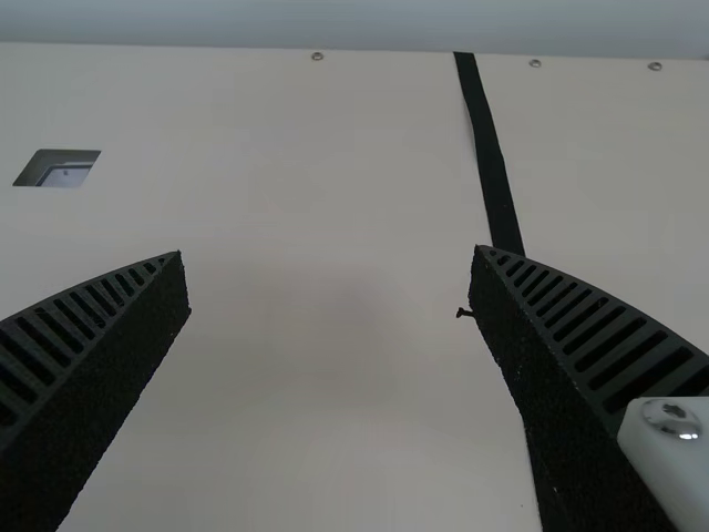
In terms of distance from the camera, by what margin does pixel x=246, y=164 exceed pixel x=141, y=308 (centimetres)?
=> 30.6 cm
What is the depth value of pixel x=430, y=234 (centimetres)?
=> 35.3 cm
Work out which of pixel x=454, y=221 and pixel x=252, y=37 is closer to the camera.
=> Pixel x=454, y=221
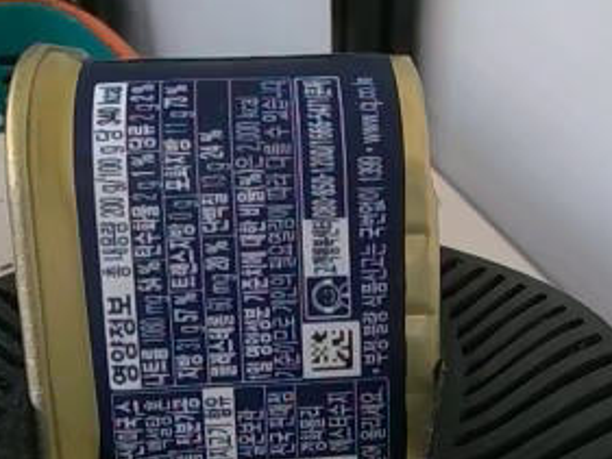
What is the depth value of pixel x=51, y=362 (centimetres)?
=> 9.0 cm
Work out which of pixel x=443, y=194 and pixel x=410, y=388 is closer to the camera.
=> Pixel x=410, y=388
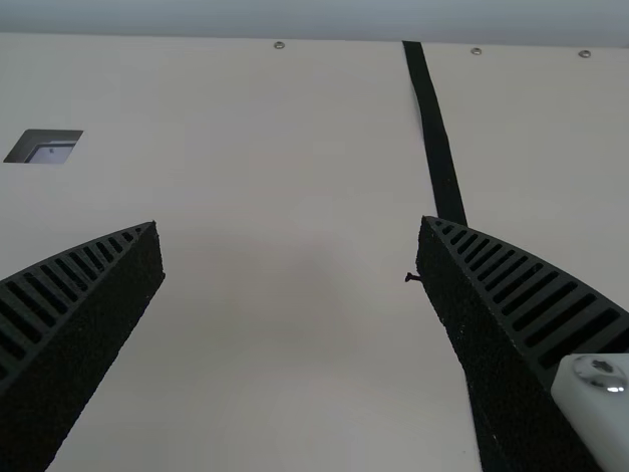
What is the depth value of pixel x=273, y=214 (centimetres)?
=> 34.8 cm
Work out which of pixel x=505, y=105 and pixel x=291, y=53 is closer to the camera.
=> Pixel x=505, y=105
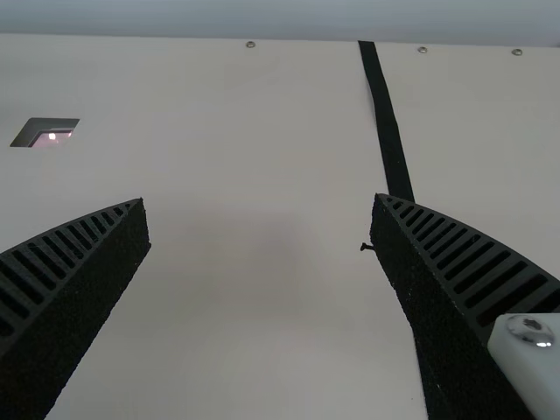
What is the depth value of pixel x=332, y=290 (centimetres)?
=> 28.5 cm
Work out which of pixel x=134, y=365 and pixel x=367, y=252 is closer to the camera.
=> Pixel x=134, y=365
